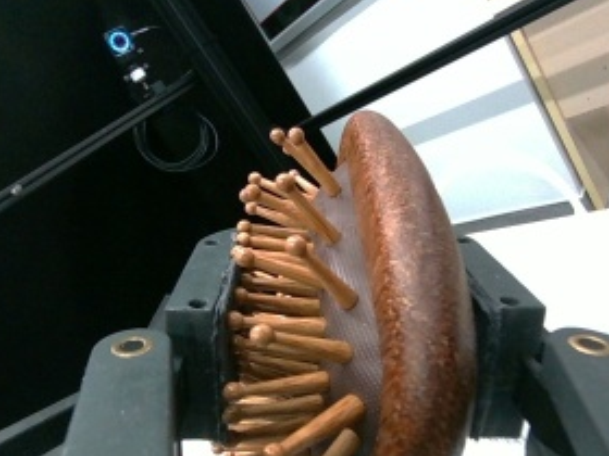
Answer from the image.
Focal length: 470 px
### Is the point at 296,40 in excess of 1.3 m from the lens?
yes

